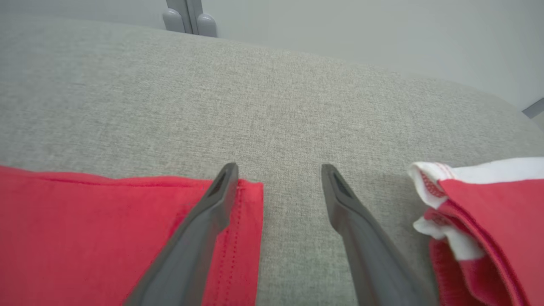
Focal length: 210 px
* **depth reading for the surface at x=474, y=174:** 110 mm
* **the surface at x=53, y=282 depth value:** 86 mm
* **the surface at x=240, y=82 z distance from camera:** 169 mm
